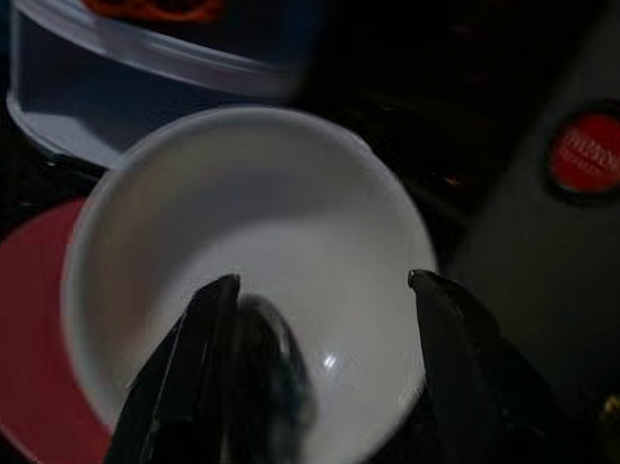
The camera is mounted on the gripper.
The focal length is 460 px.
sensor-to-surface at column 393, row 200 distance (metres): 0.136
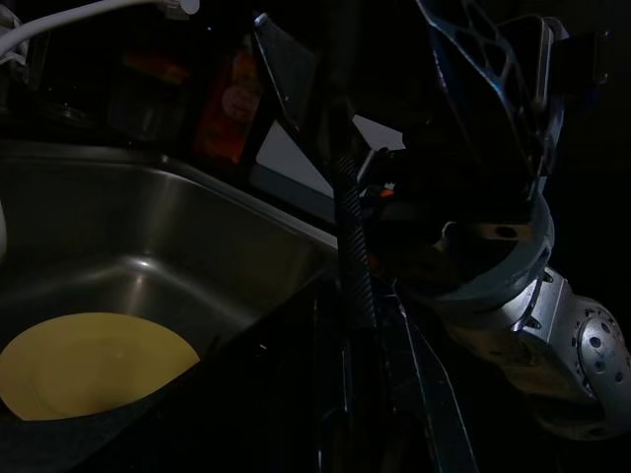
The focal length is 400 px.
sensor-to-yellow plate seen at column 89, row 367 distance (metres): 0.437
